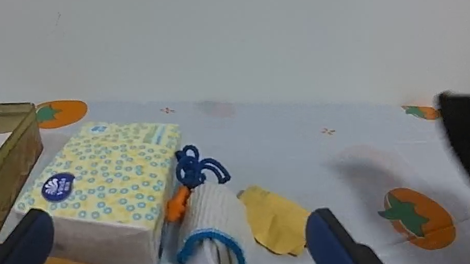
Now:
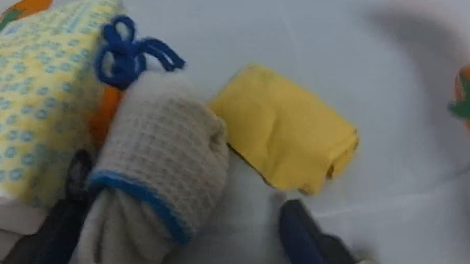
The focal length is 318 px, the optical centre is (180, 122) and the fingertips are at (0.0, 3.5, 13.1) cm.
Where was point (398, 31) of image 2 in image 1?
[348, 171]
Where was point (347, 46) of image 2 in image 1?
[314, 180]
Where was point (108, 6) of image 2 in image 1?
[177, 133]
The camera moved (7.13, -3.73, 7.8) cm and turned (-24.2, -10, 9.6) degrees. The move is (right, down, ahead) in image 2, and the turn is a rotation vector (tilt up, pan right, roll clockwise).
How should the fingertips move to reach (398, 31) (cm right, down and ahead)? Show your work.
Same point in image 1: (348, 171)
Lens distortion: too large to triangulate
Estimated depth ≈ 17.4 cm
Right of the camera ≈ 15.0 cm
Down from the camera ≈ -6.3 cm
From the fingertips = (right, down, depth) − fingertips = (15.0, -6.3, 17.4) − (0.0, 3.5, 13.1) = (15.0, -9.8, 4.3) cm
Between the fingers? no
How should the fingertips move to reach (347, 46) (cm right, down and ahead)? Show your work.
Same point in image 1: (314, 180)
Lens distortion: too large to triangulate
Estimated depth ≈ 17.4 cm
Right of the camera ≈ 10.4 cm
Down from the camera ≈ -4.7 cm
From the fingertips = (right, down, depth) − fingertips = (10.4, -4.7, 17.4) − (0.0, 3.5, 13.1) = (10.4, -8.2, 4.3) cm
Between the fingers? no
